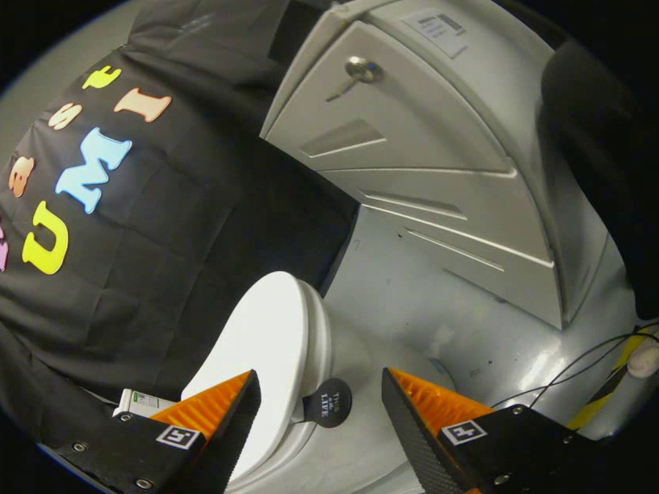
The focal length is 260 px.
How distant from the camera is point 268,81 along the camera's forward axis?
0.842 metres

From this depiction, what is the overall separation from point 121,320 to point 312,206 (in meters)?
1.063

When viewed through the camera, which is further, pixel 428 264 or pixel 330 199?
pixel 330 199

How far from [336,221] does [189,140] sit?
32.64 inches

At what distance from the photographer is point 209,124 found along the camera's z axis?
0.932m

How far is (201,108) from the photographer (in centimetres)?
90.2

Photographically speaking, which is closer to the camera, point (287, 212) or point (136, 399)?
point (136, 399)

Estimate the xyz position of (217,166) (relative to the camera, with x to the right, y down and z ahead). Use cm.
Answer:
(-47.0, -39.7, 97.1)

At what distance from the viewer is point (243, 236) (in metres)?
1.047

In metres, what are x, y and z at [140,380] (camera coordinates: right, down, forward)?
(-0.873, 0.681, 0.787)

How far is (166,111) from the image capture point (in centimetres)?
82.2

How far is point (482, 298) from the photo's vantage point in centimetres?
55.6

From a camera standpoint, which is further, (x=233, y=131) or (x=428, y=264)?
(x=233, y=131)

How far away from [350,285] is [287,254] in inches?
13.45

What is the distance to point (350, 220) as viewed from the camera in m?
1.317

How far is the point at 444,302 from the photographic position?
0.638m

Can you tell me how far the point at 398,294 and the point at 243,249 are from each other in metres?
0.662
